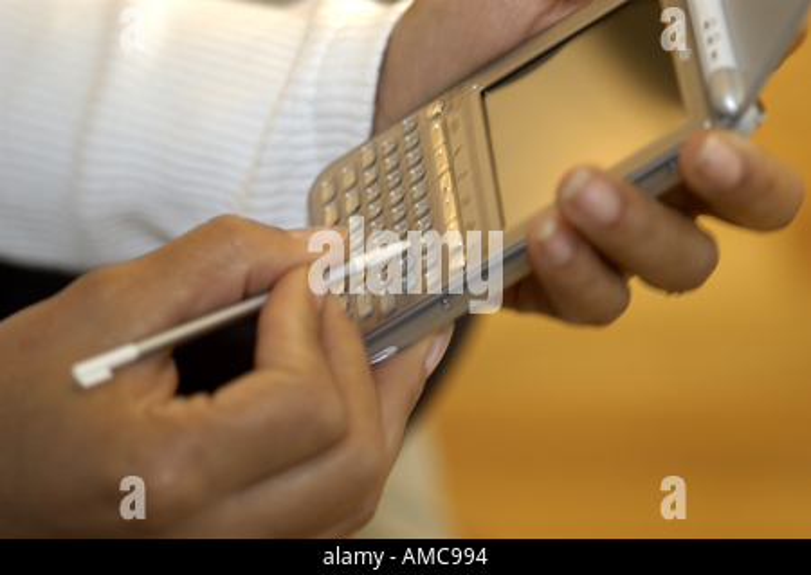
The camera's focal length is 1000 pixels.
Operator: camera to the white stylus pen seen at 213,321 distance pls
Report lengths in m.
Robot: Roughly 0.291 m.
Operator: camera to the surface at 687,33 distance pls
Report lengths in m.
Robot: Roughly 0.322 m.
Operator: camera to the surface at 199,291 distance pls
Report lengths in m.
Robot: Roughly 0.298 m.
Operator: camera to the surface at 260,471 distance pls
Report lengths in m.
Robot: Roughly 0.274 m.
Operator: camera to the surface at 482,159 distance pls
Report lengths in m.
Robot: Roughly 0.355 m.
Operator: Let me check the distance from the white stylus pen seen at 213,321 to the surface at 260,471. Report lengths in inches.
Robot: Roughly 1.8 in.
